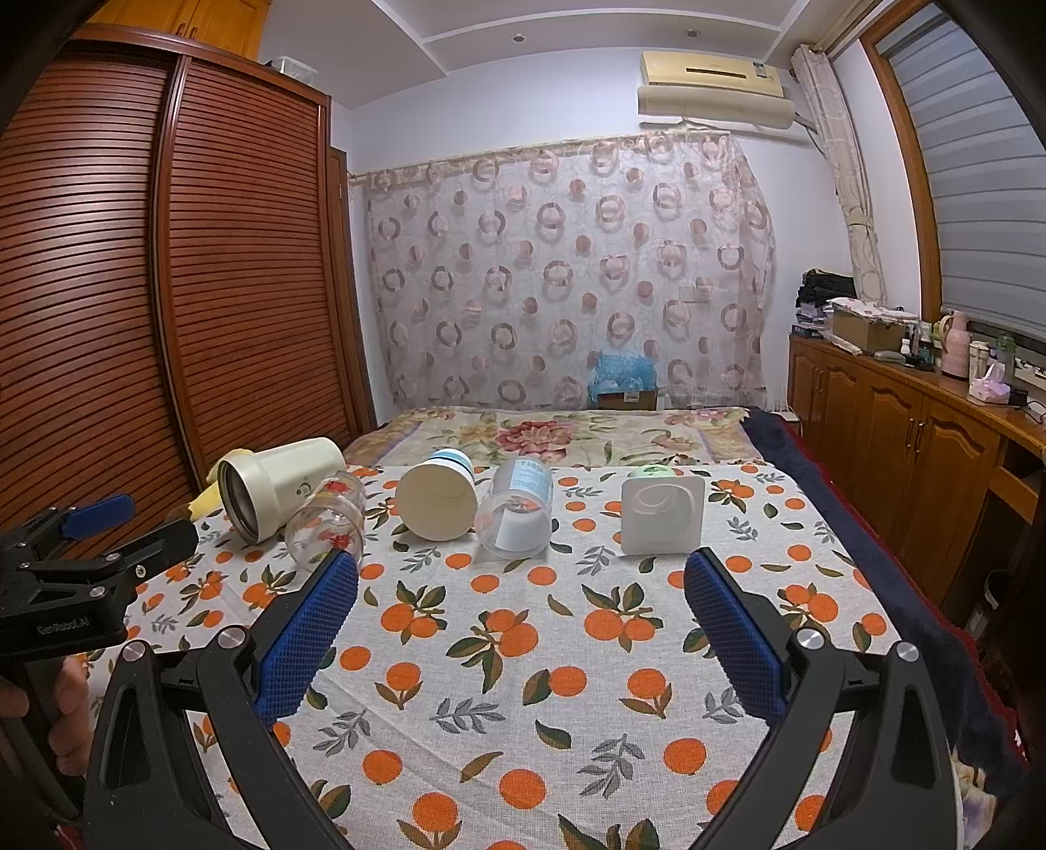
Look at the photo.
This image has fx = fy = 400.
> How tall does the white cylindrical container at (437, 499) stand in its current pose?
~2.6 in
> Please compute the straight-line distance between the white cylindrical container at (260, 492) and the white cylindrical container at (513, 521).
~9.4 in
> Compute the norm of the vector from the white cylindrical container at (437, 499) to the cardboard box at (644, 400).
~70.3 in
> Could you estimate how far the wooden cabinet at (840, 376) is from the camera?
~53.0 in
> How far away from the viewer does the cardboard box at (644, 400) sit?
~77.0 in
